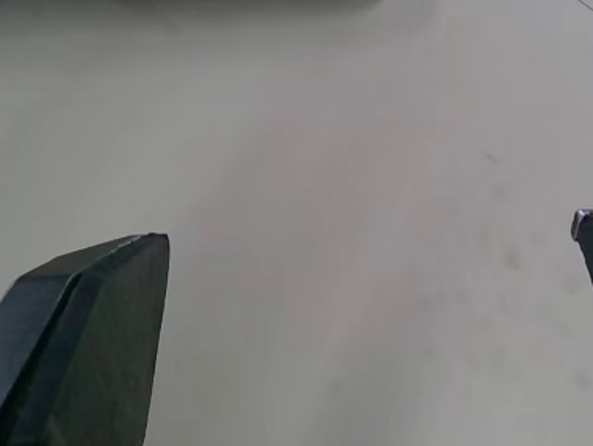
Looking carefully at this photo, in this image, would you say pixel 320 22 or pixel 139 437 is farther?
pixel 320 22

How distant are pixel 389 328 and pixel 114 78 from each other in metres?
0.13

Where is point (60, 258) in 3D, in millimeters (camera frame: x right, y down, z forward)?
(-32, 5, 84)

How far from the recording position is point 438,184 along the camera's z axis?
0.23m

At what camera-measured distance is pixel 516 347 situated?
0.21m

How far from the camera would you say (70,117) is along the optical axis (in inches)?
7.92

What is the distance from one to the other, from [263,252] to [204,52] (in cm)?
8.0

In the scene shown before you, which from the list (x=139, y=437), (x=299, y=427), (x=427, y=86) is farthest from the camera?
(x=427, y=86)

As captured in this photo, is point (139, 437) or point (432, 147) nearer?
point (139, 437)

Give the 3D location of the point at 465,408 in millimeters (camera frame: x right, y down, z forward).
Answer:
(54, 59, 200)

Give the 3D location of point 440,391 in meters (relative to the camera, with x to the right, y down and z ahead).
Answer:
(0.046, 0.054, 0.200)

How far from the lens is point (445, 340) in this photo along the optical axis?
0.681ft

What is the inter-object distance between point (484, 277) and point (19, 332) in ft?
0.60

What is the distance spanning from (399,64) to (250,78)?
0.06m

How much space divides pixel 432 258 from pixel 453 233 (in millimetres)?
14

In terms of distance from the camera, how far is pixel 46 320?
6.6 centimetres

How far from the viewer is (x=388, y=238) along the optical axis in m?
0.22

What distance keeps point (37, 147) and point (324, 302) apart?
4.06 inches

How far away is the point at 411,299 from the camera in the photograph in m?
0.21

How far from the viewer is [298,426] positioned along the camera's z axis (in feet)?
0.59

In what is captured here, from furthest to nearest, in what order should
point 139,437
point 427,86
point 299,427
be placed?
point 427,86, point 299,427, point 139,437

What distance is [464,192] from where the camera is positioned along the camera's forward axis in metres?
0.23

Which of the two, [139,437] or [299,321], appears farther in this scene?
[299,321]
